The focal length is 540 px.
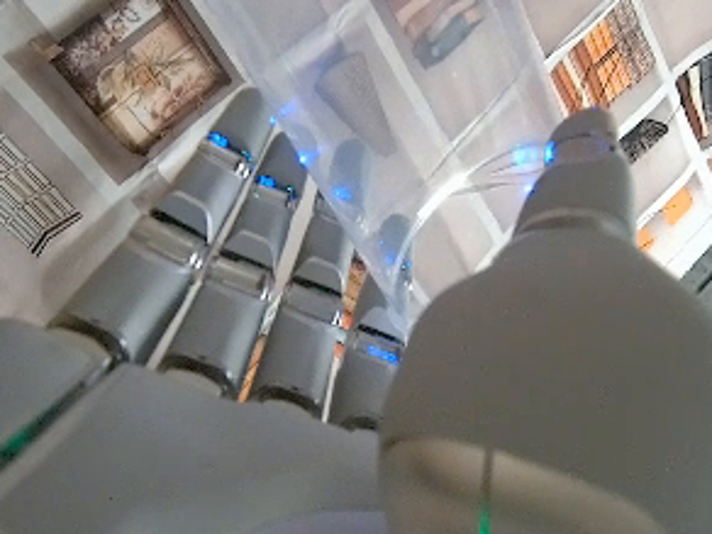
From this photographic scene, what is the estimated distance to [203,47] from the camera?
0.58m

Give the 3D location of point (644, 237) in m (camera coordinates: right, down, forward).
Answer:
(0.464, -0.043, 0.845)

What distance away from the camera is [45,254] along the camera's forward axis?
59.0 cm

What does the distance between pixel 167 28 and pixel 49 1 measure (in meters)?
0.10

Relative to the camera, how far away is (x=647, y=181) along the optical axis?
822 mm

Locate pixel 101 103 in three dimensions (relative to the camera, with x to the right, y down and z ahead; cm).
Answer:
(-25.4, -15.1, 55.8)

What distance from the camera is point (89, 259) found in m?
0.60

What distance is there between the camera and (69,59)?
1.771 ft

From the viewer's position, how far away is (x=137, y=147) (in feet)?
1.90

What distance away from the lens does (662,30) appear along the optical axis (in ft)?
2.54

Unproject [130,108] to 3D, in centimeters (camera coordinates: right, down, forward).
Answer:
(-23.0, -15.0, 57.0)

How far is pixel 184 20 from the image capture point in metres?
0.57

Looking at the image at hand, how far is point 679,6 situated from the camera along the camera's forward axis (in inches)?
30.35
